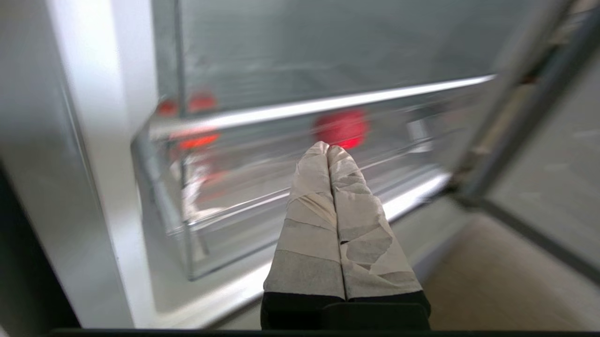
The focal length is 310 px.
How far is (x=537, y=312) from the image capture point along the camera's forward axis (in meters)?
1.400

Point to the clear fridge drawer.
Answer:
(225, 234)

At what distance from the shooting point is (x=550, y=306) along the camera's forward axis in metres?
1.439
